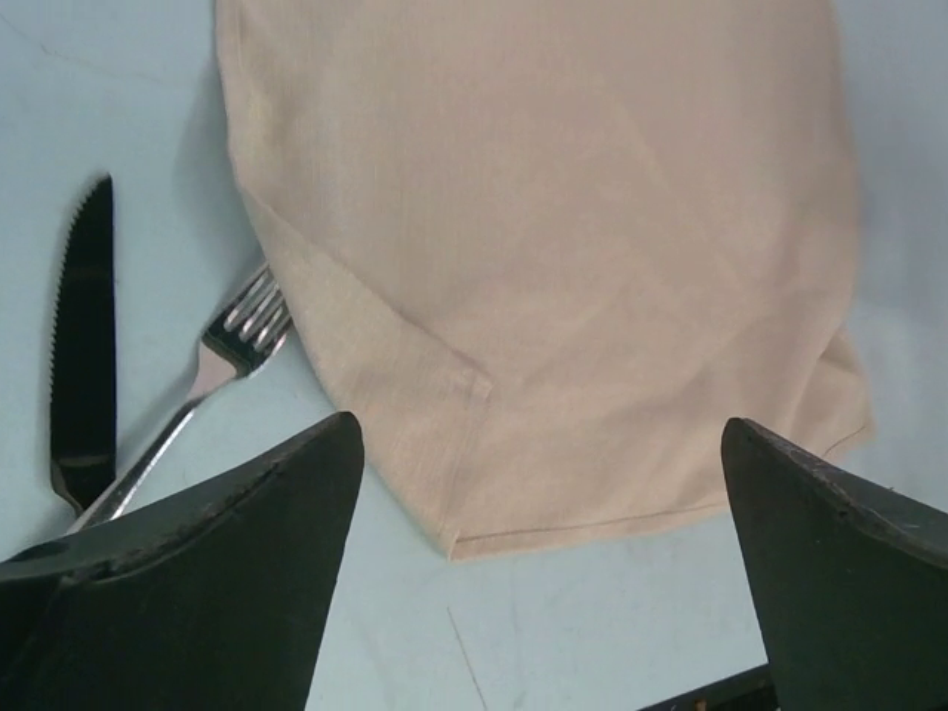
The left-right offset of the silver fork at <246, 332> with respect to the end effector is 0.12 m left.
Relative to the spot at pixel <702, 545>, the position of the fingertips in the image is higher.
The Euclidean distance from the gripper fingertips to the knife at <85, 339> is 0.19 m.
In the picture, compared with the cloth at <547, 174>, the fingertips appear lower.
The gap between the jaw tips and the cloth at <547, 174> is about 0.25 m.
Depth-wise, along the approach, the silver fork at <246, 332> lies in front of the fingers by 0.09 m.
